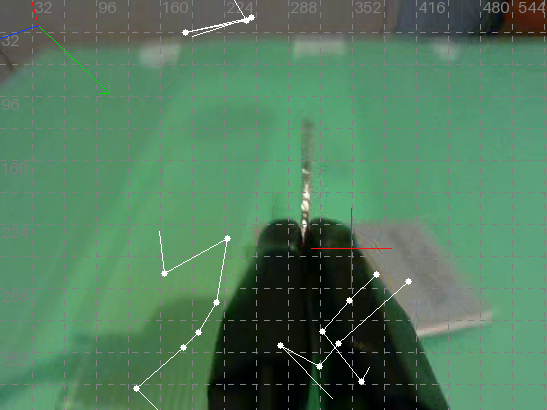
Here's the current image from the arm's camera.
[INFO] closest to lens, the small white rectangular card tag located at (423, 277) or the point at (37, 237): small white rectangular card tag located at (423, 277)
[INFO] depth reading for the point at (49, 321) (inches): 5.6
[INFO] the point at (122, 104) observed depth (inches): 9.9
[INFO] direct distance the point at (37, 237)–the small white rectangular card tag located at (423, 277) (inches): 7.3
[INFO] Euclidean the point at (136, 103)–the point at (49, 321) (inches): 6.5
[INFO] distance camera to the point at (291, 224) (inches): 3.7
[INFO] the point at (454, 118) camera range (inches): 9.2
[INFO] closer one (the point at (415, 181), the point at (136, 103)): point at (415, 181)
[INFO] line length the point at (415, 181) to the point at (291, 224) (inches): 4.8
